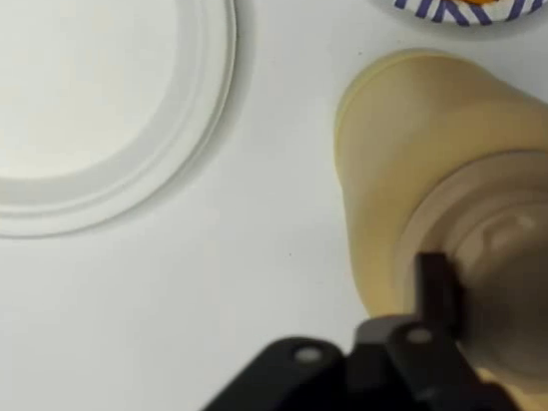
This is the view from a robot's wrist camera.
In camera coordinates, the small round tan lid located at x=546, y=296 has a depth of 5.7 inches.
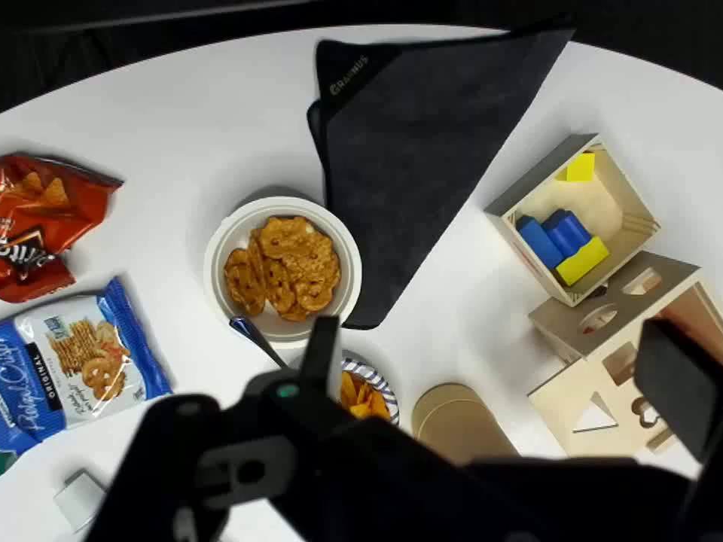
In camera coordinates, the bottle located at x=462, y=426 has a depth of 22.1 inches.
